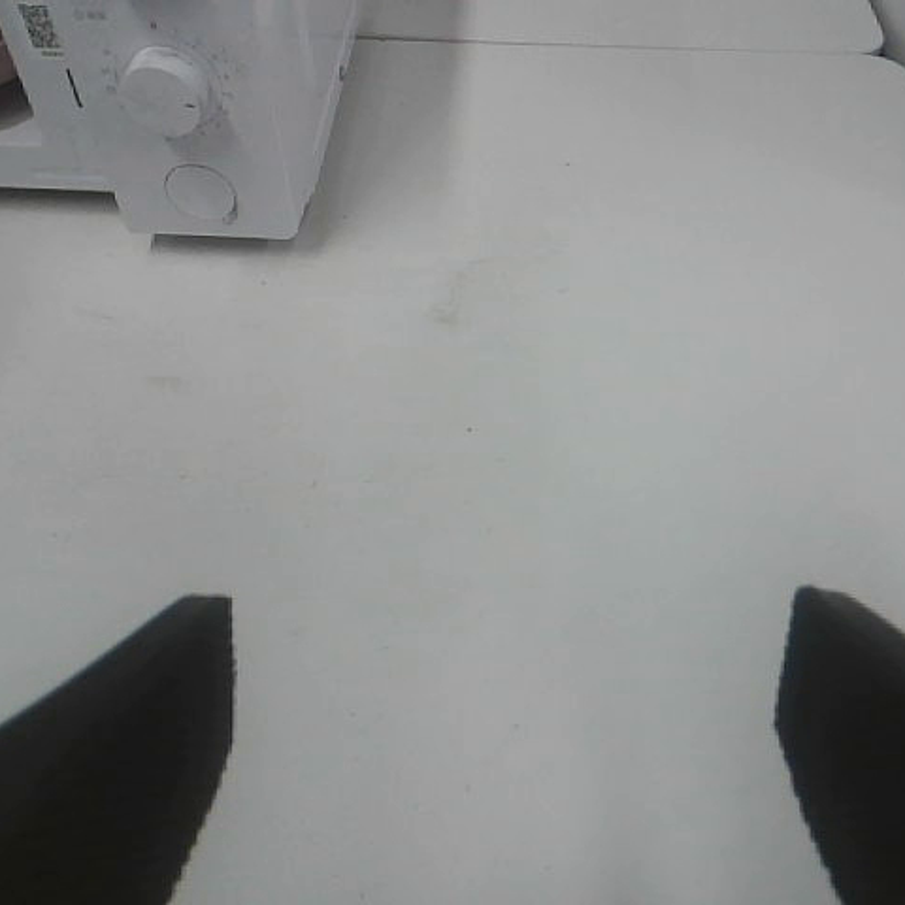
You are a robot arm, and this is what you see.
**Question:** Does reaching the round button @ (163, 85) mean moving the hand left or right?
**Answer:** Left.

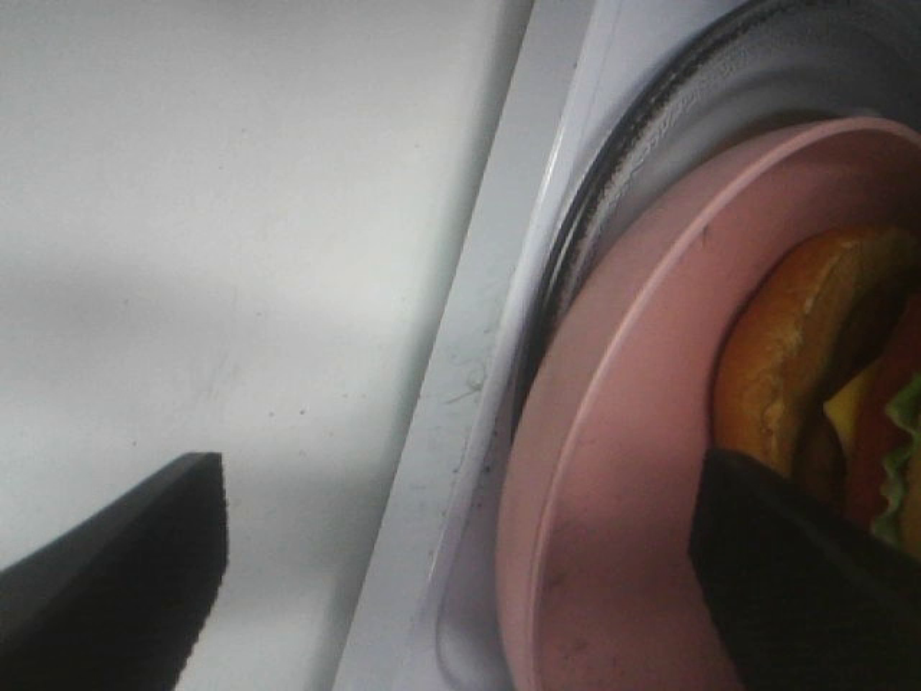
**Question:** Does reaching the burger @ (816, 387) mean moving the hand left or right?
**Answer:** Right.

